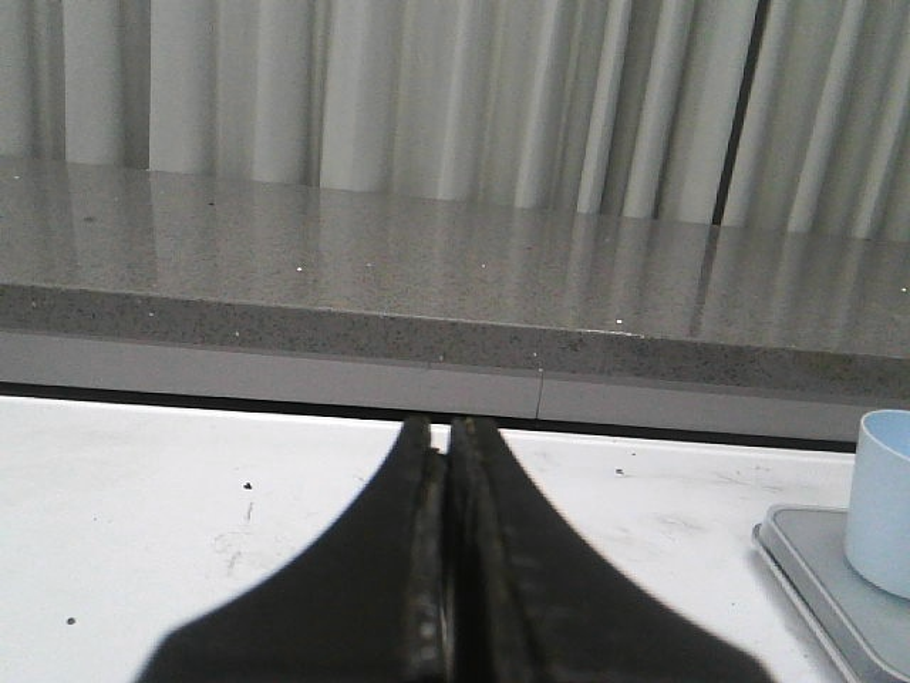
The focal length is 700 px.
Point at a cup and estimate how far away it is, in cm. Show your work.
Location: (876, 544)
Edge pixels: (877, 411), (877, 585)
Size in pixels = 585 - 411 = 174 px
True size: about 9.3 cm
Depth = focal length * true size / size in pixels = 700 * 9.3 / 174 = 37.4 cm
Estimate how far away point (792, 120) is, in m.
1.17
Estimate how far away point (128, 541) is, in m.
0.42
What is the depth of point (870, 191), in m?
1.19
